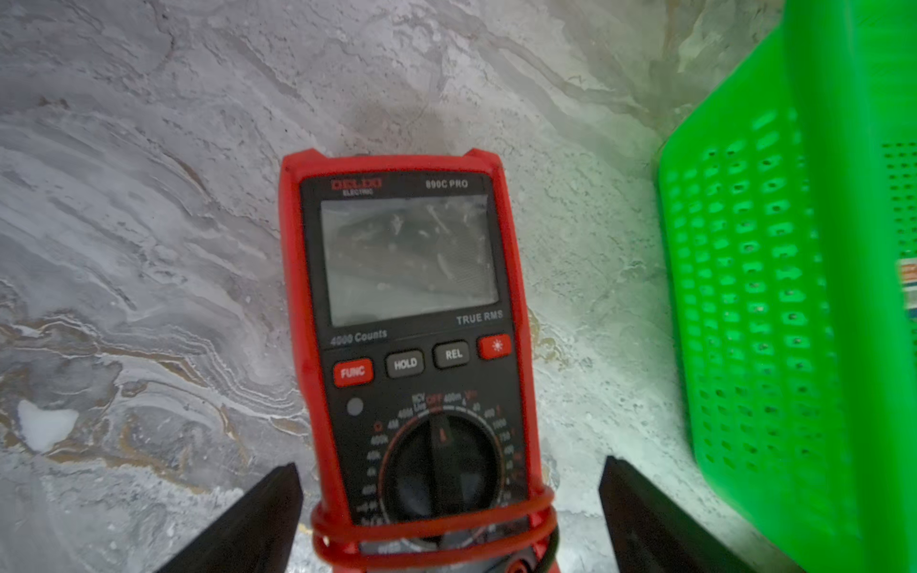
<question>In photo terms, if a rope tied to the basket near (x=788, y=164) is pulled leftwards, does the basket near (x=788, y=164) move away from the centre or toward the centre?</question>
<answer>Toward the centre</answer>
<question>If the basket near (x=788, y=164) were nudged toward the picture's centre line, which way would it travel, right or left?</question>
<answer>Left</answer>
